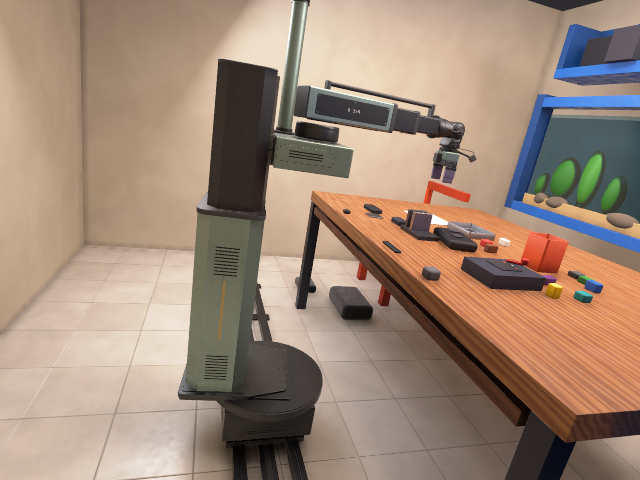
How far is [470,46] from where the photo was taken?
328.1 cm

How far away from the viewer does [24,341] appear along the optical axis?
1.798 meters

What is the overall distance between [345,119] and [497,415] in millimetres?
1562

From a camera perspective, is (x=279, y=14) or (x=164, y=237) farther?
(x=164, y=237)

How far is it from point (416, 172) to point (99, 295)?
268.8 centimetres

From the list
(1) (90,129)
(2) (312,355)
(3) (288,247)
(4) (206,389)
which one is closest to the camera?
(4) (206,389)

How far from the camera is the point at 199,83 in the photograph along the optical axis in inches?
112.03

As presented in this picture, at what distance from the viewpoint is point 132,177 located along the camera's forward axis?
2.932 meters

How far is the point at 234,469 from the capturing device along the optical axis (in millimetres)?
1290

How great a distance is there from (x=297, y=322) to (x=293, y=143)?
148.6 centimetres

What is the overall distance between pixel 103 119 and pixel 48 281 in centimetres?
119.3

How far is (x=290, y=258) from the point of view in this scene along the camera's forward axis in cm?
344.2

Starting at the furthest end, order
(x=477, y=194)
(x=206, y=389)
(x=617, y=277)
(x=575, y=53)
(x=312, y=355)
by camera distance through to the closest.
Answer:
(x=477, y=194) → (x=575, y=53) → (x=312, y=355) → (x=617, y=277) → (x=206, y=389)

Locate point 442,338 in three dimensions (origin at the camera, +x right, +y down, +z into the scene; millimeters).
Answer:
(328, 264, 1034)

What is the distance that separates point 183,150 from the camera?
2.963 meters

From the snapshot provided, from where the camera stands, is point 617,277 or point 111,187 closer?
point 617,277

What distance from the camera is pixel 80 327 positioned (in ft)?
6.466

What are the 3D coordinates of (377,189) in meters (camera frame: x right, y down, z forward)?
(0.519, -0.456, 3.482)

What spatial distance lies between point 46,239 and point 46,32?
3.723ft

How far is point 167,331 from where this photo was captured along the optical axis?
206.1cm

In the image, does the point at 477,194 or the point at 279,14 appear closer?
the point at 279,14

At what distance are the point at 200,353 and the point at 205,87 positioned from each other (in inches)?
88.33

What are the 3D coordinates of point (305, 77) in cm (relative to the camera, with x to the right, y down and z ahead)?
(-11.3, -127.2, 302.1)
